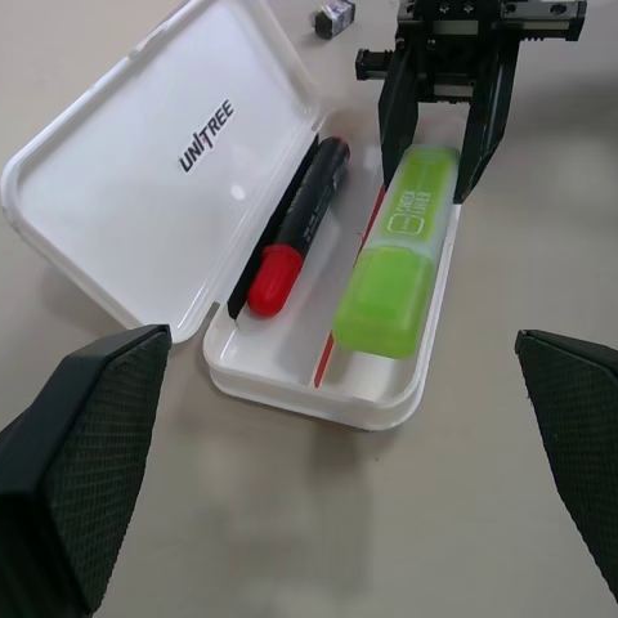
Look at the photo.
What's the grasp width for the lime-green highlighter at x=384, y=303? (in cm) 3 cm.
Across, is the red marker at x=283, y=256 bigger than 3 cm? No.
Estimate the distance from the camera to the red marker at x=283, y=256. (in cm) 23 cm.
